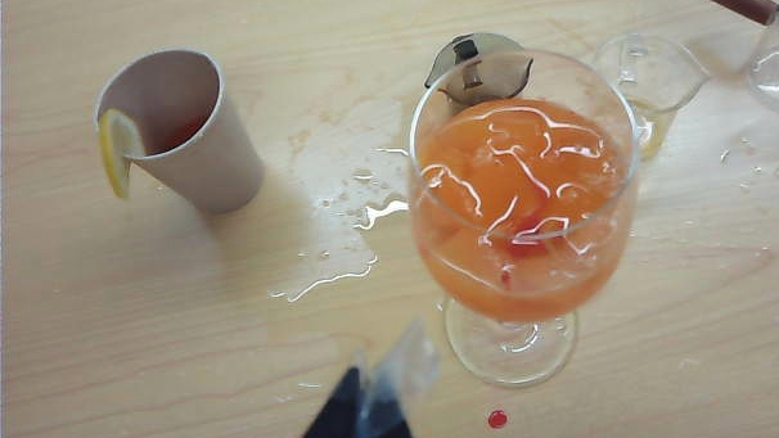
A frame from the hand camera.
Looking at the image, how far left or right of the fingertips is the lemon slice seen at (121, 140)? Left: 15.0 cm.
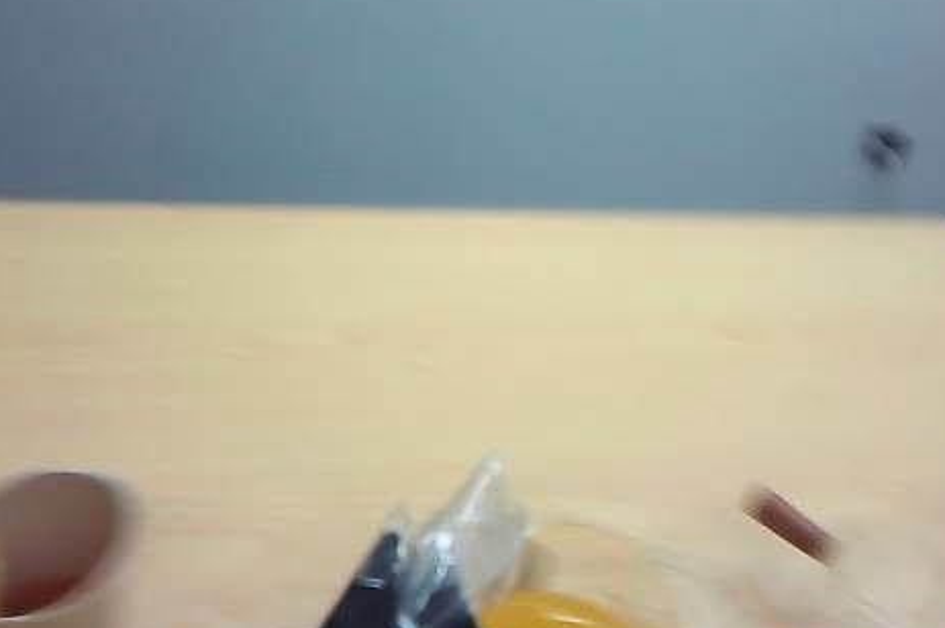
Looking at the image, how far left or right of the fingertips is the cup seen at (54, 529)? Left: 18.6 cm.
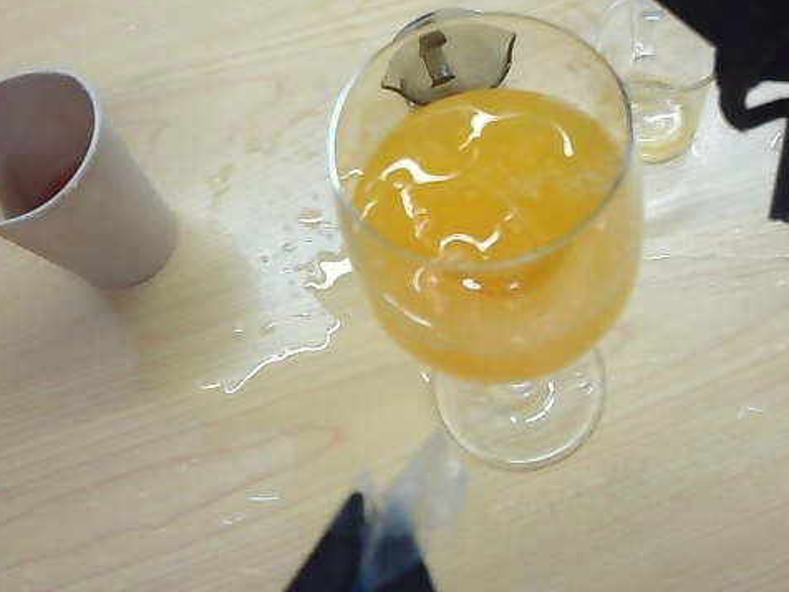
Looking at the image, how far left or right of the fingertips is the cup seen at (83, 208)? Left: 14.2 cm.
